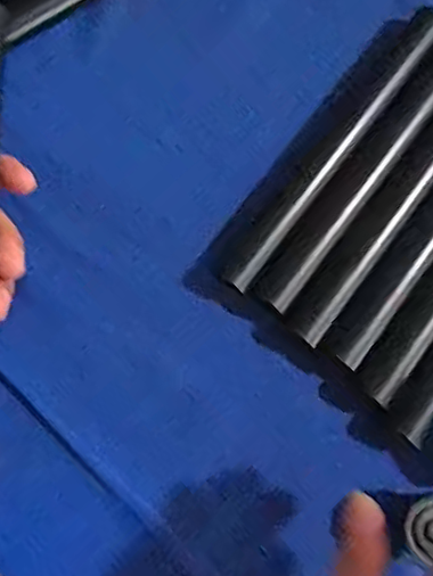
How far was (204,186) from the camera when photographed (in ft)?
1.331

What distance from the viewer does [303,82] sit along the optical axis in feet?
1.378

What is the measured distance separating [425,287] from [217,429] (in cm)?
14.5

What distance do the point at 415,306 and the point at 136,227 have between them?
0.169 meters

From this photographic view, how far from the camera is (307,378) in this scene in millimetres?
387

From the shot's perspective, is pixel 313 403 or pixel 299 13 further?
pixel 299 13

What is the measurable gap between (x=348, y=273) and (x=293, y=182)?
0.211 feet

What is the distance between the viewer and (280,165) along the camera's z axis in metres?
0.406

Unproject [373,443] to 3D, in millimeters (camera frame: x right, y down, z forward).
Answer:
(86, 85, 377)

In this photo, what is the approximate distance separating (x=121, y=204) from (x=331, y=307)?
138 mm

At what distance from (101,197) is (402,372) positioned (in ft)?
0.658

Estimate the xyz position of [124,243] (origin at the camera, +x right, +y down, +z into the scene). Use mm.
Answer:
(-55, -28, 398)

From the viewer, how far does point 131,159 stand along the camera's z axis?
0.402 metres

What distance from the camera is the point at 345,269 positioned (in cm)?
38.4

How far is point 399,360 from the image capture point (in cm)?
37.7

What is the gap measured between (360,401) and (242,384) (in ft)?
0.221

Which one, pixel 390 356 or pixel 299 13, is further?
pixel 299 13

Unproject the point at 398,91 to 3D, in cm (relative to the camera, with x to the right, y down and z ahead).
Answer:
(11.2, -12.1, 40.4)

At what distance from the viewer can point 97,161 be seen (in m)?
0.397

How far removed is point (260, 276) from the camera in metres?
0.381
